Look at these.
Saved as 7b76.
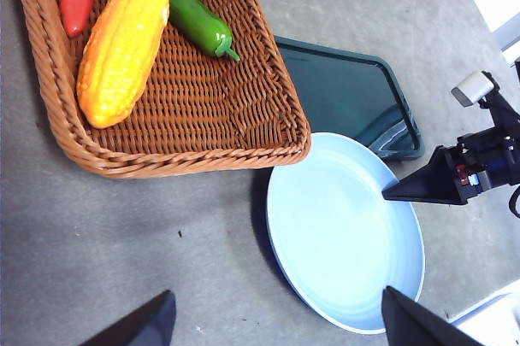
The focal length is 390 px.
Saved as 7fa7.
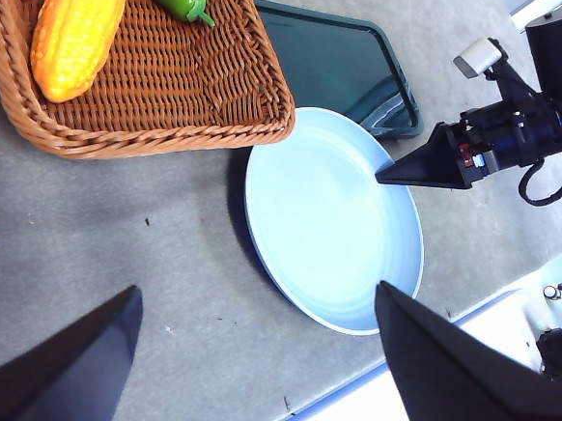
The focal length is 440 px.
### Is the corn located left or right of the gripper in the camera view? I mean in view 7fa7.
left

